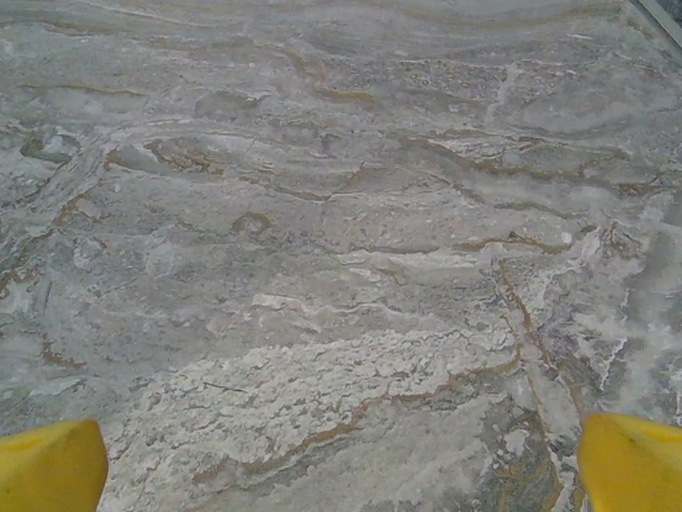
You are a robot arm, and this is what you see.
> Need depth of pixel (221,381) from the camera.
15.2 cm
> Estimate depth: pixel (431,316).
16.8 cm
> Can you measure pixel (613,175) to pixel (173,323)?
19.3 cm
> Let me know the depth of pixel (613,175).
21.2 cm
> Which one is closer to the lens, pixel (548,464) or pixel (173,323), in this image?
Pixel (548,464)
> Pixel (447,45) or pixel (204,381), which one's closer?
Pixel (204,381)
